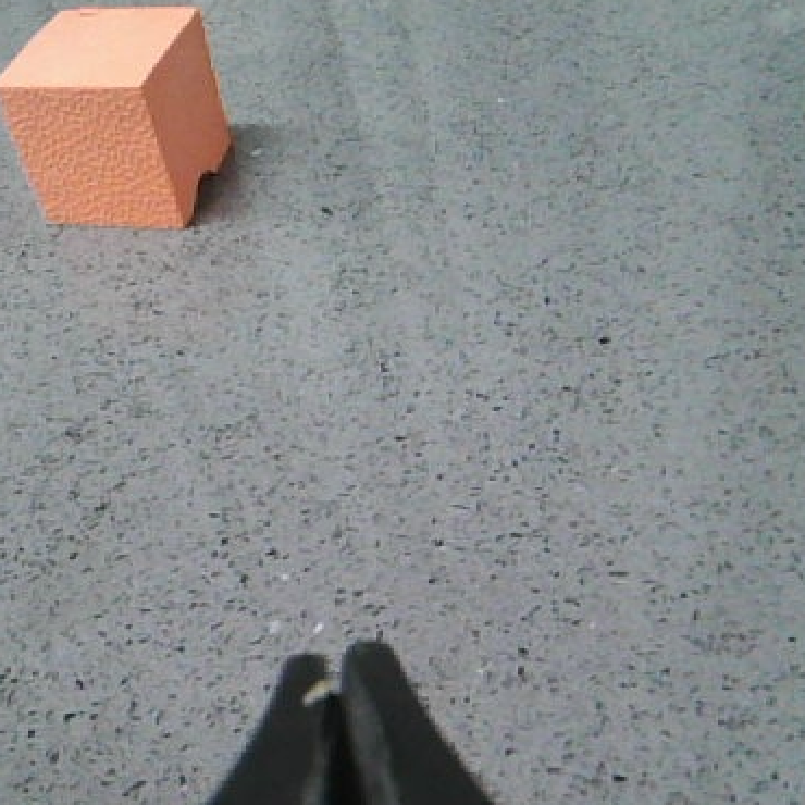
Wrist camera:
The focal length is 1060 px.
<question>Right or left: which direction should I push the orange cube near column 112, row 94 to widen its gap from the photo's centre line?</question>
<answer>Left.</answer>
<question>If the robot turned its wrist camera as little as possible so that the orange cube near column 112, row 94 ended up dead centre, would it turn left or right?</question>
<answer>Left.</answer>
